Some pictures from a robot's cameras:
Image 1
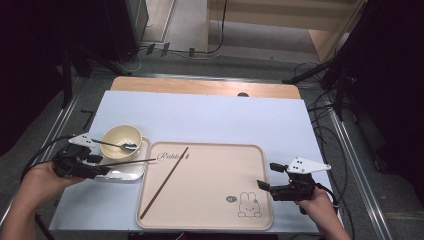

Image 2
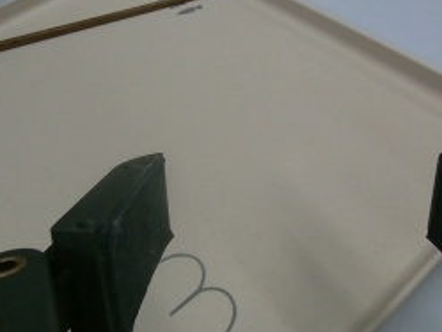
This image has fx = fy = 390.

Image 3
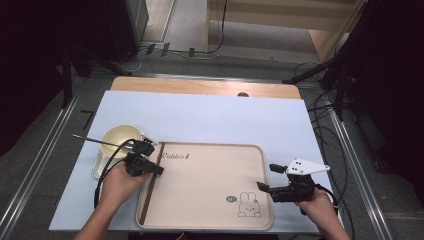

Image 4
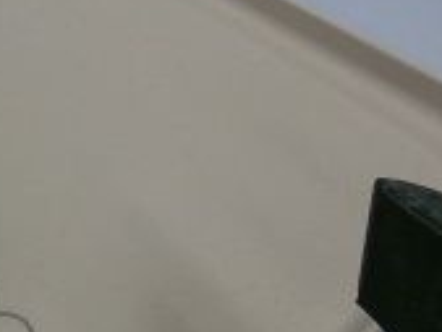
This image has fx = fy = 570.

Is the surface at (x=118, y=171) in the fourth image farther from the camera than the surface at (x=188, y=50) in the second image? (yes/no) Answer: No.
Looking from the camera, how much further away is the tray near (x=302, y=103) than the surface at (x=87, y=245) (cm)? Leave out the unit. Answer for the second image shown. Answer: 15.2
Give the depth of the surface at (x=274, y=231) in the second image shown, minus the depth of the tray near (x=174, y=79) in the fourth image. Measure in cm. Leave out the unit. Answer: -5.4
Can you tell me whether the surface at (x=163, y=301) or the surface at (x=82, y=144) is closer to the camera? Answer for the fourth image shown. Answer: surface at (x=163, y=301)
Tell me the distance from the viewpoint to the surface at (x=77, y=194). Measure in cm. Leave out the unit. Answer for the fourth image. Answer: 19.6
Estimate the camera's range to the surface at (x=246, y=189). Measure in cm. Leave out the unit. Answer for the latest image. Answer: 19.8
